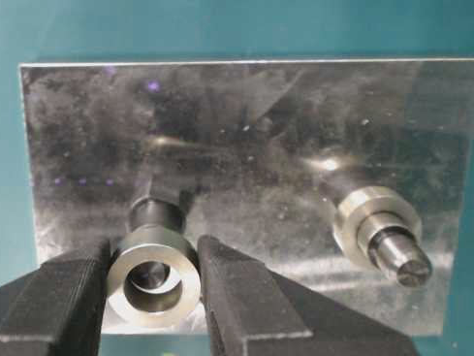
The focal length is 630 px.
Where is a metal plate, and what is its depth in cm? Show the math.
Pixel: (251, 135)
Endpoints: (34, 196), (461, 196)
Span in pixels = 461 - 34 = 427 px
Physical span ≈ 14.7 cm
Depth = focal length * physical span / span in pixels = 630 * 14.7 / 427 = 21.7 cm
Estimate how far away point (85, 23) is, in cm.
22.1
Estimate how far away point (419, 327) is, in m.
0.23
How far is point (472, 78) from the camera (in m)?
0.20
